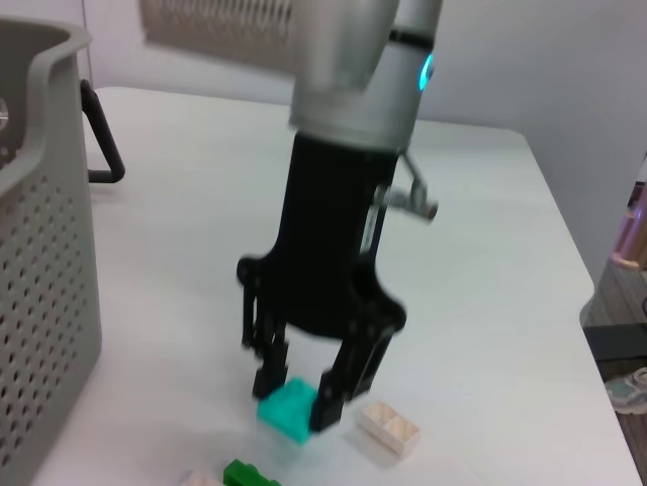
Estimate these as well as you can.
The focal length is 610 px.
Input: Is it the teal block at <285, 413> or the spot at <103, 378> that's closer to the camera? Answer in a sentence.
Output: Between the teal block at <285, 413> and the spot at <103, 378>, the one more in the foreground is the teal block at <285, 413>.
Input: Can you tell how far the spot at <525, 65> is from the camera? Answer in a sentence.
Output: Along the camera's viewing axis, the spot at <525, 65> is 0.789 metres out.
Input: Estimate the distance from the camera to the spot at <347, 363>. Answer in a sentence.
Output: Along the camera's viewing axis, the spot at <347, 363> is 0.278 metres out.
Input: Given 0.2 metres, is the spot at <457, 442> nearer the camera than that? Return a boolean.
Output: False
